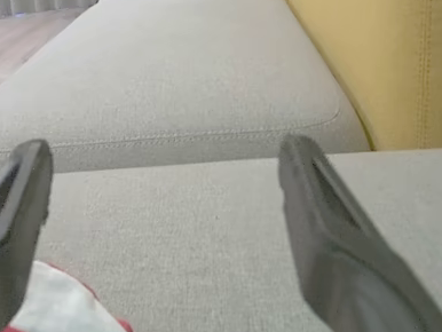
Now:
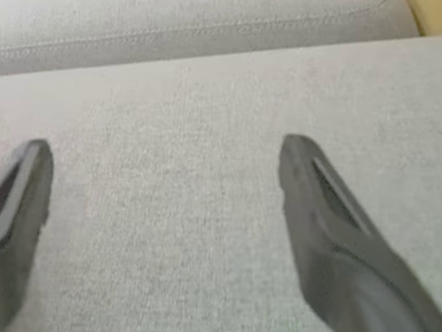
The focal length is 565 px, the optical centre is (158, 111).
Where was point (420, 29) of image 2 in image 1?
[369, 140]
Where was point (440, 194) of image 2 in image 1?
hidden
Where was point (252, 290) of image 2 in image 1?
out of view
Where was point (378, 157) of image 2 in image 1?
hidden
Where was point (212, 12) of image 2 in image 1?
[185, 122]
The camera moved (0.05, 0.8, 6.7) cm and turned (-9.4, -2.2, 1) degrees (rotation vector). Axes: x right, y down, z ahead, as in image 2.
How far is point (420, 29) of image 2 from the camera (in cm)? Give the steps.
In image 1: (369, 140)
Lens distortion: small
With the camera's turn undone = (369, 140) rotated by (9.4, 2.2, -1) degrees = (395, 43)
Disparity in x = 395 - 420 = -25 px
Pixels from centre = 395 - 158 = 237 px
Depth = (focal length * move right - pixels from centre * move ahead) / disparity = (565 * 0.05 - 237 * 6.7) / (-25) = (28.25 - 1587.9) / (-25) = -1559.65 / (-25) = 62.4 cm
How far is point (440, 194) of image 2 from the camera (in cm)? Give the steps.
In image 1: hidden, so can't triangulate
Depth: about 24.0 cm
